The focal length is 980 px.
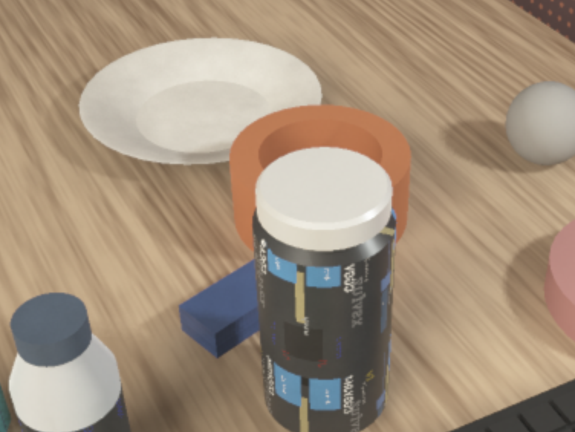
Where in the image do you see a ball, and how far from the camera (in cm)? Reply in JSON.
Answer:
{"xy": [548, 123], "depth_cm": 62.6}

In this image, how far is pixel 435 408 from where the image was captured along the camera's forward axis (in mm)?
499

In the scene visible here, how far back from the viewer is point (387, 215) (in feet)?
1.371

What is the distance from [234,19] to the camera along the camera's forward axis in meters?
0.845

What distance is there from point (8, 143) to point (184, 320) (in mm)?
238

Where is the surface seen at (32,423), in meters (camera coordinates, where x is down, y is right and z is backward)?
(0.086, -0.105, -0.413)

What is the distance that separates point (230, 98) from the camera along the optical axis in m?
0.735

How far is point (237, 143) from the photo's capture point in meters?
0.610

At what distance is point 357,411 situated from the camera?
47.1cm

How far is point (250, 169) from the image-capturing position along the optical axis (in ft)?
1.929

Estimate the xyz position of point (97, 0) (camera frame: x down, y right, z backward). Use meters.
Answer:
(-0.189, -0.166, -0.877)

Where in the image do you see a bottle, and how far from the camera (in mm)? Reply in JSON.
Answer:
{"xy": [71, 409], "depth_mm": 407}

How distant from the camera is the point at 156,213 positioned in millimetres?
635

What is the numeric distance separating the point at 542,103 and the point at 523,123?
1.7cm

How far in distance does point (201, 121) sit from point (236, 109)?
0.029 metres

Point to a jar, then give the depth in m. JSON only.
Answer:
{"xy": [324, 290], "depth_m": 0.418}
